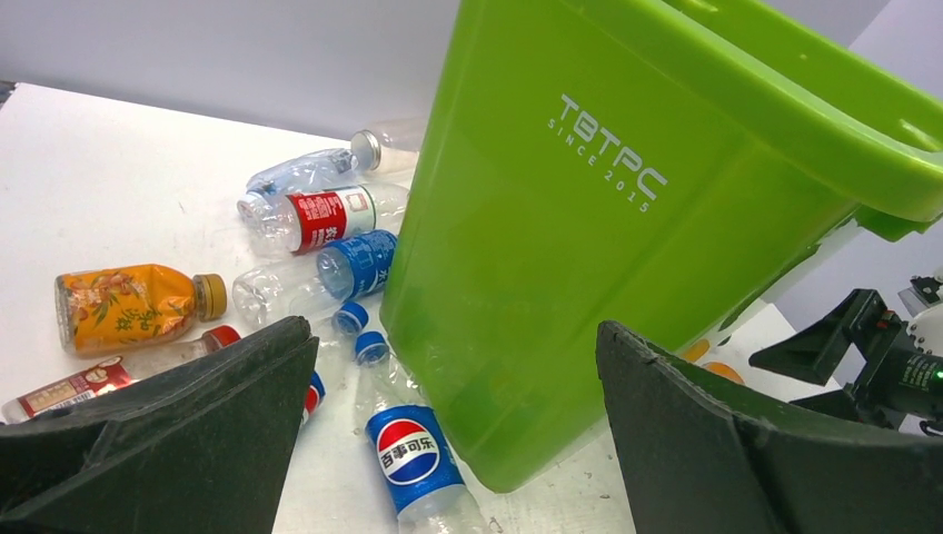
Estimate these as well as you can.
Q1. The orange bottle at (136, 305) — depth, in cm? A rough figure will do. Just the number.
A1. 38

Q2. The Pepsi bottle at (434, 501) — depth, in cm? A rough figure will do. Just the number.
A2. 36

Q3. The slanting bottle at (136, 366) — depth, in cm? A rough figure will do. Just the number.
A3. 35

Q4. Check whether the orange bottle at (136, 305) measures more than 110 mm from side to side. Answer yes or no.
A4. No

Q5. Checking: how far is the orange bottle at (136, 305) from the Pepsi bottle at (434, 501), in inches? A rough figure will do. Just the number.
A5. 11

